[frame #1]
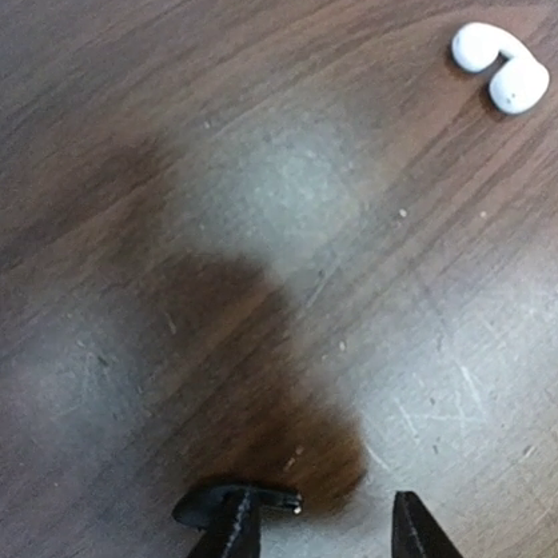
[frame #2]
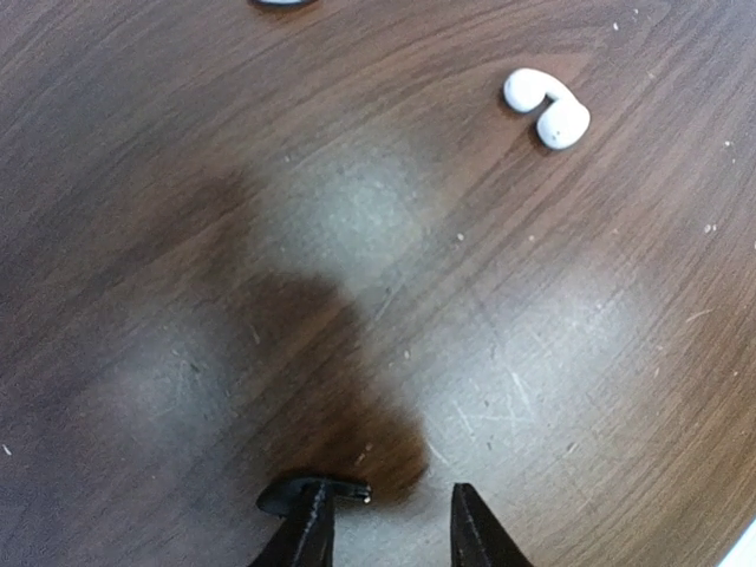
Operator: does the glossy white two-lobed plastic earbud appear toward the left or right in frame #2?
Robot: Right
